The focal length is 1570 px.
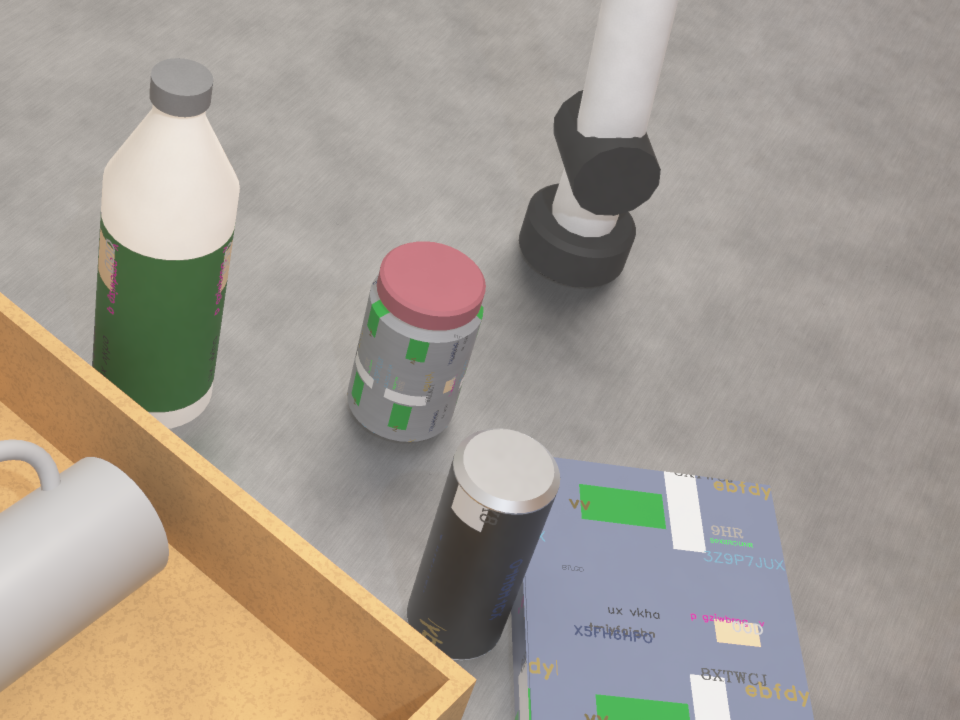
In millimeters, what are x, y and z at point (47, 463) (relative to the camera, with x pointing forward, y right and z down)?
(766, -211, 51)

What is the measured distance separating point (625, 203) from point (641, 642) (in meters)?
0.312

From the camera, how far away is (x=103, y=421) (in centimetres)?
82.2

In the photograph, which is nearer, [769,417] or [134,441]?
[134,441]

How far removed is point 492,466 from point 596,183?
0.302 m

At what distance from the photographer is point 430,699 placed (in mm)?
725

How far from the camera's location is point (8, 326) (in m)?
0.836

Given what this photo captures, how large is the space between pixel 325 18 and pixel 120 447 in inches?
19.88

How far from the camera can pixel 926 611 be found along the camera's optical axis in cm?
92.7

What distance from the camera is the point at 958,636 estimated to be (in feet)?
3.015

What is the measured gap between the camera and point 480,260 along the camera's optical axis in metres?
1.059

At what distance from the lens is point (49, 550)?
29.17 inches

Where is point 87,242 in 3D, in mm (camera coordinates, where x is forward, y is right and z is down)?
(991, -248, -74)

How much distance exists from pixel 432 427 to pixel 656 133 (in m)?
0.389

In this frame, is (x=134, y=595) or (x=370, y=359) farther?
(x=370, y=359)

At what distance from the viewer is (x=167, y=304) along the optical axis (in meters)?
0.827

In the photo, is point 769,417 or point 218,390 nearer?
point 218,390

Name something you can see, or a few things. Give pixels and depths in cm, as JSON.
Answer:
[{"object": "bottle", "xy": [166, 250], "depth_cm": 79.9}, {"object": "jar", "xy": [416, 341], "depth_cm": 86.5}]
